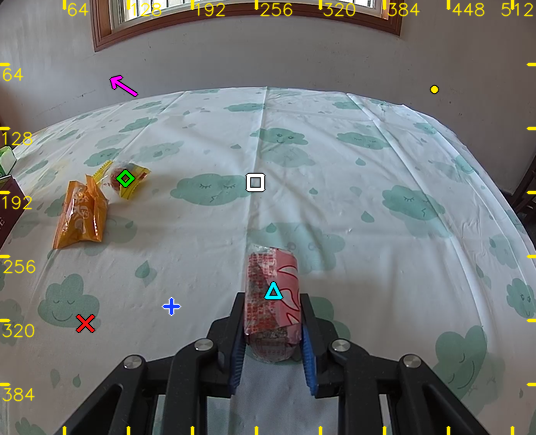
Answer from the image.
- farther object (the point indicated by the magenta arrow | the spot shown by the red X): The point indicated by the magenta arrow.
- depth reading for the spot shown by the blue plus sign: 12.4 cm.
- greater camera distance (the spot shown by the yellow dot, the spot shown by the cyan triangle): The spot shown by the yellow dot.
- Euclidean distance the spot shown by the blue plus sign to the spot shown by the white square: 12.4 cm.
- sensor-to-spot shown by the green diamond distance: 18.8 cm.
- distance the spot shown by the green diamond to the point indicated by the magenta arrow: 129.3 cm.
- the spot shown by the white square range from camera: 20.5 cm.
